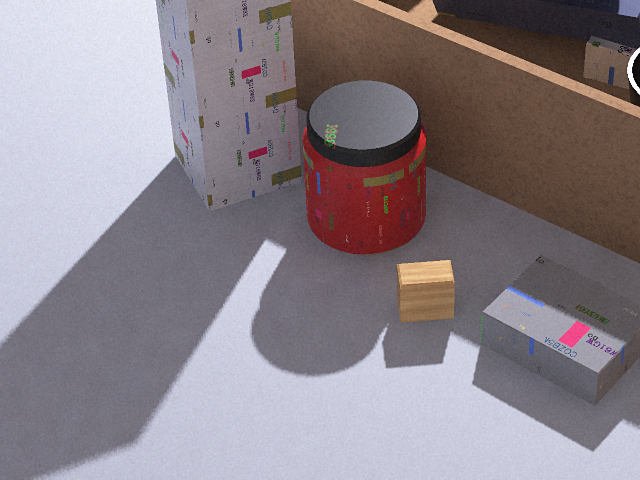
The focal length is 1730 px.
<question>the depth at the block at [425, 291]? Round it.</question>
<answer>It's roughly 44 inches from the lens.</answer>
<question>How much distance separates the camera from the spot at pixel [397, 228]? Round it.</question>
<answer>The depth is 46 inches.</answer>
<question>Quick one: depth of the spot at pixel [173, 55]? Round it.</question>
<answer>The spot at pixel [173, 55] sits about 46 inches away.</answer>
